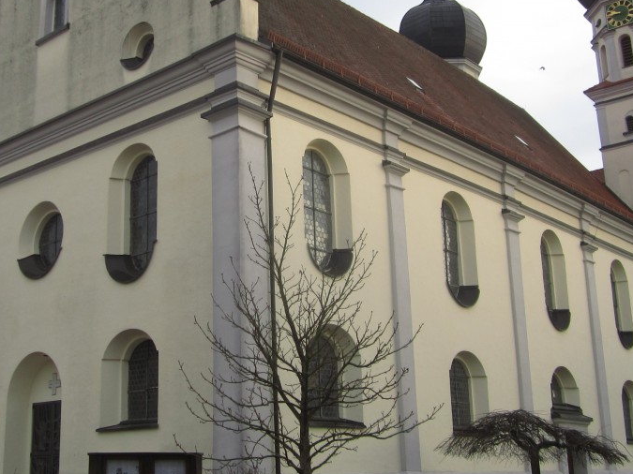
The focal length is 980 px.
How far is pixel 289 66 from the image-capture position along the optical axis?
17.3 meters

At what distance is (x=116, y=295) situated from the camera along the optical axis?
17.2m

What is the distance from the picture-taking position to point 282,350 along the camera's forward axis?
15.4m

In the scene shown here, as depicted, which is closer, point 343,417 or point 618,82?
point 343,417

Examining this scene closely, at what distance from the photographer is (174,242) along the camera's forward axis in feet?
54.3

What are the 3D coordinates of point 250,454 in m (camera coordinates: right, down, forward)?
(-0.98, 3.22, 14.61)

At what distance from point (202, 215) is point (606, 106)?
1001 inches

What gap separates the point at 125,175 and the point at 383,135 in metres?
5.13

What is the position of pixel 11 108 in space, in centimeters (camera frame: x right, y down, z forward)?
(-655, -277, 2064)

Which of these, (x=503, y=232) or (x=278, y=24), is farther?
(x=503, y=232)

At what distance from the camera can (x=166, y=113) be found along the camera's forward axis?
17.2 meters

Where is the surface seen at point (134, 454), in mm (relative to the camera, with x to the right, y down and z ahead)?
(-2059, 2464, 11080)

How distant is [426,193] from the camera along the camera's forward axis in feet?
67.7

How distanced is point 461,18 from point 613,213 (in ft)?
40.9

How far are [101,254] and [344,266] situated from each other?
4.41m

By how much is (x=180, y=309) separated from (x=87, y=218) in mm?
3267

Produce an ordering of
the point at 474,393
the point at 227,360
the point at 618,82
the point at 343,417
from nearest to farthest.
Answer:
the point at 227,360
the point at 343,417
the point at 474,393
the point at 618,82

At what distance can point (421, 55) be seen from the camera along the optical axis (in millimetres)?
29433

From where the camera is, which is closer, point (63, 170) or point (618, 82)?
point (63, 170)

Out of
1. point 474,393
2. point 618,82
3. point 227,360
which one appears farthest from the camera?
point 618,82

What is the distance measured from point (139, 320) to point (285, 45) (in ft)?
17.9

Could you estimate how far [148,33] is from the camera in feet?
59.7

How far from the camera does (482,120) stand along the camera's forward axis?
88.3 feet
